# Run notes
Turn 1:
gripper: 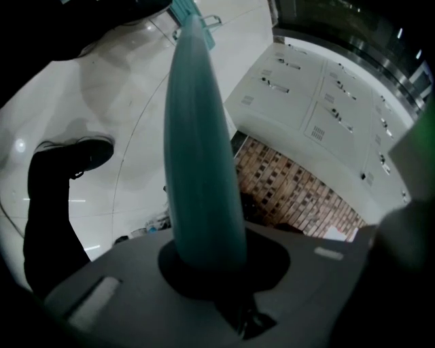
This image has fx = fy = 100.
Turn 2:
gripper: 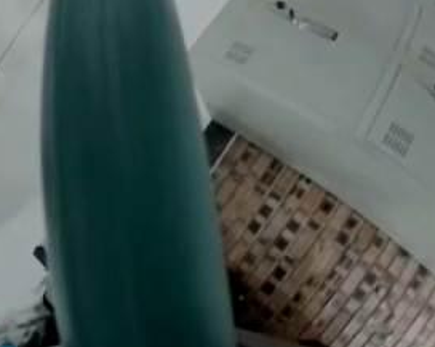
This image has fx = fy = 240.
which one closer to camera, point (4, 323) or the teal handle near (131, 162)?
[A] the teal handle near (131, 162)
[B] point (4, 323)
A
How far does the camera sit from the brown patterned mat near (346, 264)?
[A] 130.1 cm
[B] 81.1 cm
B
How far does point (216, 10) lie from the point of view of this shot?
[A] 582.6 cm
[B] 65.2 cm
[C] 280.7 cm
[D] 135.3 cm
B
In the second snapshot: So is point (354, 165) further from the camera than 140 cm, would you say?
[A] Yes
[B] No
B
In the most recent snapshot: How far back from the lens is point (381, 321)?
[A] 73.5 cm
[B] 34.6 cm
A
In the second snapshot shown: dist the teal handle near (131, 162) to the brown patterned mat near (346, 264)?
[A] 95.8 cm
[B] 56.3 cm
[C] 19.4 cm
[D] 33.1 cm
A
